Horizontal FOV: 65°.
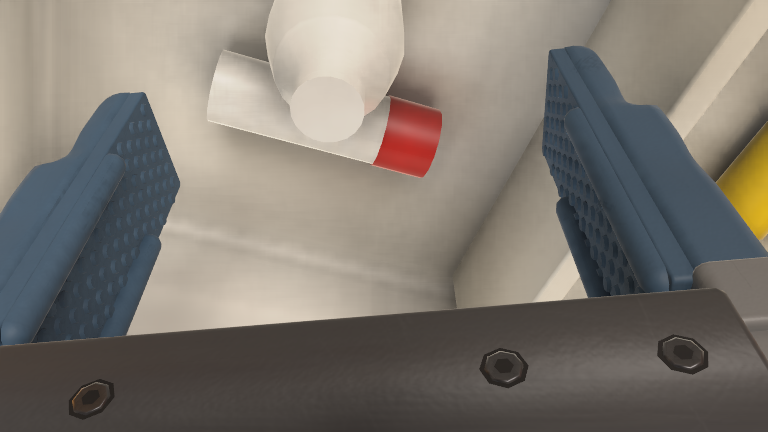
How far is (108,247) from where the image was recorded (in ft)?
0.394

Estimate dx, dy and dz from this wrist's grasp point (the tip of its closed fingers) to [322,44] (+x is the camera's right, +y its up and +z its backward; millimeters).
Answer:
(-5, 14, 18)

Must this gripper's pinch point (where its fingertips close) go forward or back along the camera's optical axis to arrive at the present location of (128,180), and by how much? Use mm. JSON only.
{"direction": "back", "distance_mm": 20}

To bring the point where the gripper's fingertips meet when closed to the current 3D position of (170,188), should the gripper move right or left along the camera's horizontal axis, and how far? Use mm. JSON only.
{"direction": "left", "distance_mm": 46}

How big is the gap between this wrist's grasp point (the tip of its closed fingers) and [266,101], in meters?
0.038

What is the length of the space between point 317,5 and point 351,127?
3.0cm

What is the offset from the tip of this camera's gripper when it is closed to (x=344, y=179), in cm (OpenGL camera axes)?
(-0.6, -1.0, -6.9)

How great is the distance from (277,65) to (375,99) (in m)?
0.024

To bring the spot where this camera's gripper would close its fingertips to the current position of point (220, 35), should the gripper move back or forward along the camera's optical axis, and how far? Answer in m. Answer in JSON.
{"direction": "forward", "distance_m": 0.035}

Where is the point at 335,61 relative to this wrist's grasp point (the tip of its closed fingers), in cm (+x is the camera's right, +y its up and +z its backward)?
(-0.2, 1.0, 2.0)

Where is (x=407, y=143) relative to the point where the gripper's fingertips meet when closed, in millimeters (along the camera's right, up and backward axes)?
(15, -1, -34)

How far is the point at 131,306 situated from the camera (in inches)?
4.85

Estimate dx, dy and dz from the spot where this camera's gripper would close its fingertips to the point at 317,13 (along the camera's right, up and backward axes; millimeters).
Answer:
(-7, 22, 15)

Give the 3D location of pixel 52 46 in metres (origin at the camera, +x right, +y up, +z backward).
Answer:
(-0.102, 0.052, -0.187)

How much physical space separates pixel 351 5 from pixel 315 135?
0.105 feet

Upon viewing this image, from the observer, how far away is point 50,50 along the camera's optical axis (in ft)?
0.615

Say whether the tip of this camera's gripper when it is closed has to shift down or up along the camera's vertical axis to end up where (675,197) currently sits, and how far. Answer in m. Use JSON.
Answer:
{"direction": "down", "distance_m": 0.021}

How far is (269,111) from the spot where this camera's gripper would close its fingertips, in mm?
38

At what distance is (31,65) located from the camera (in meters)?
0.186

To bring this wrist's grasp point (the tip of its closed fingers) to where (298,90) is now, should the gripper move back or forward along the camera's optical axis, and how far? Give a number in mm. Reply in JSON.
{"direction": "back", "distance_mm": 24}
